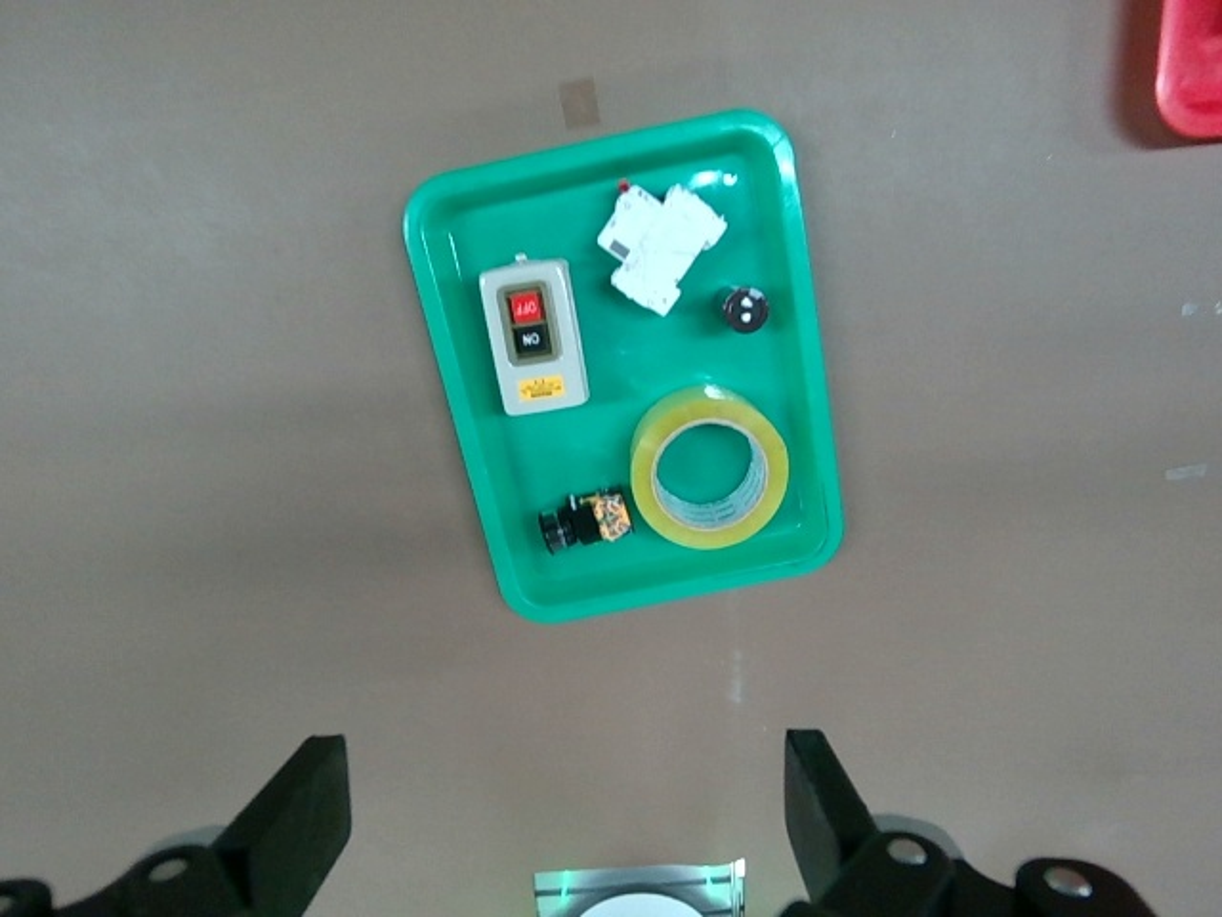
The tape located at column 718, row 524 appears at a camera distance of 0.538 m.
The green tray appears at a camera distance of 0.512 m.
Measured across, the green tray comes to 0.262 m.
